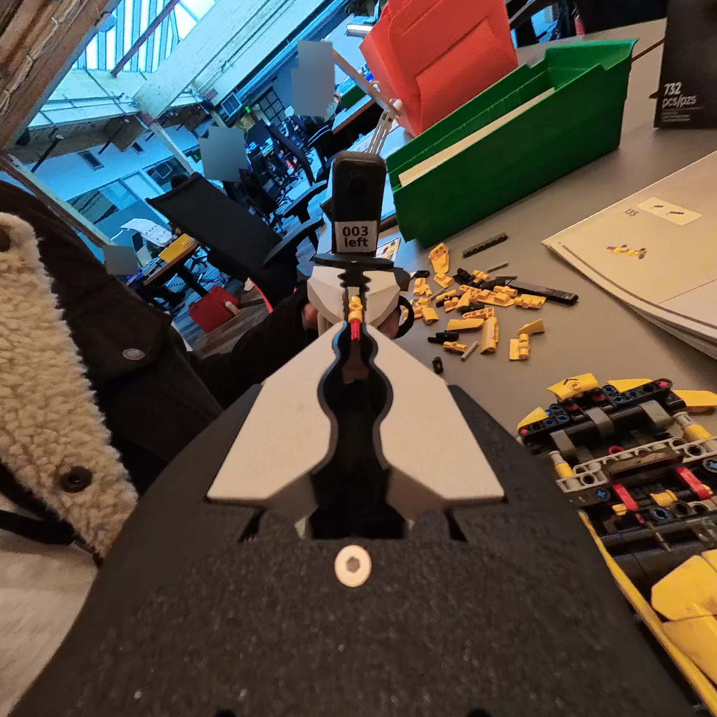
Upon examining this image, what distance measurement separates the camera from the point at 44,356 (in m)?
0.176

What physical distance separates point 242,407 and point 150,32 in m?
7.179

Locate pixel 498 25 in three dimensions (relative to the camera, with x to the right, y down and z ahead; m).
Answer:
(0.328, -0.777, 0.703)

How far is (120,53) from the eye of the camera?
4592mm

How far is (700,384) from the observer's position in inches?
7.32

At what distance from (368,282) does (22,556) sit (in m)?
0.259

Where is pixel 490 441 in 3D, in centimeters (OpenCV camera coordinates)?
(3.4, 2.1, 7.6)

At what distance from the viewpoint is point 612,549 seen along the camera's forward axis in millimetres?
133

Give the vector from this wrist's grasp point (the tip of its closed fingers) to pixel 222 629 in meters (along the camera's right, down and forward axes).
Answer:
(-0.019, 0.054, -0.109)

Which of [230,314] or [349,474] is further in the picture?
[230,314]

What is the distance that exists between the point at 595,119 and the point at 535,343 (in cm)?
30.5

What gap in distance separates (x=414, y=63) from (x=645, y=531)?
0.992 metres

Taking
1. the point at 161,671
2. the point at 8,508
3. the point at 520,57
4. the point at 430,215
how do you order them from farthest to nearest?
the point at 520,57, the point at 430,215, the point at 8,508, the point at 161,671

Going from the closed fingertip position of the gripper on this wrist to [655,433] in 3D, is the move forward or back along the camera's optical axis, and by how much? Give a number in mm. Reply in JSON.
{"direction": "forward", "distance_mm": 19}

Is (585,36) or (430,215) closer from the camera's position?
(430,215)

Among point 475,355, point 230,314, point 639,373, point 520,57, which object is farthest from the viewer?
point 230,314

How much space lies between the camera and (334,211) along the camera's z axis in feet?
0.879

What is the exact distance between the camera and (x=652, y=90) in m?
0.415

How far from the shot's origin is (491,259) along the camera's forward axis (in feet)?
1.225

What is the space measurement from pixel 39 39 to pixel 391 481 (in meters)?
6.083

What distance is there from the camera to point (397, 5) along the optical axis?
67.6 centimetres

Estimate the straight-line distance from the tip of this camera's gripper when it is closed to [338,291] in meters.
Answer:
0.034

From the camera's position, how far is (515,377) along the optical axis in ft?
0.838

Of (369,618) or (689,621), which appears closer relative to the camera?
(369,618)

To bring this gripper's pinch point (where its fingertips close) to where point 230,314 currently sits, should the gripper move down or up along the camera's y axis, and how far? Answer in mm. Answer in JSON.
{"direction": "up", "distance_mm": 432}

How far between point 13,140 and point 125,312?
639.9 centimetres

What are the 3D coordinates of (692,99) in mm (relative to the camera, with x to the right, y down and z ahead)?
(347, -269, 312)
